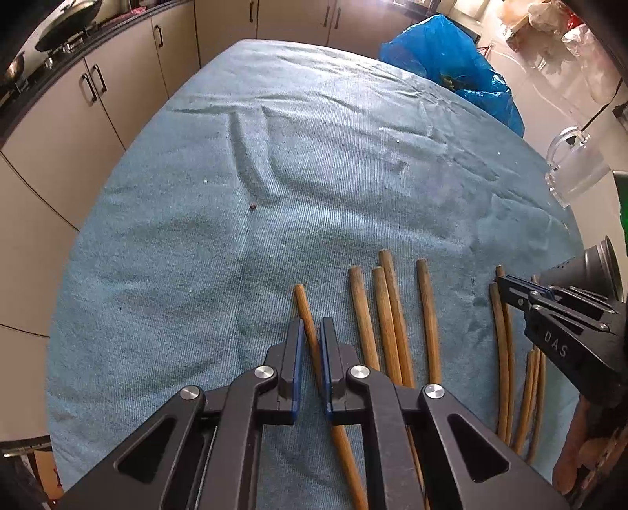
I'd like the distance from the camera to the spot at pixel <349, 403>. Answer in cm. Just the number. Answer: 6.9
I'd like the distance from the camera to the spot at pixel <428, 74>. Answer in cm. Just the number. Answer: 43.3
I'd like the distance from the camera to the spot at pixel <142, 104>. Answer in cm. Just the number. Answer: 67.6
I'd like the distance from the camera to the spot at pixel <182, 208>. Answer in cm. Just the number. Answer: 14.1
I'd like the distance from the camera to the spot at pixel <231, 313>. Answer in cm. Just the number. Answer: 12.5
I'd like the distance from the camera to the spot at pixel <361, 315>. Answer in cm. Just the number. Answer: 13.2
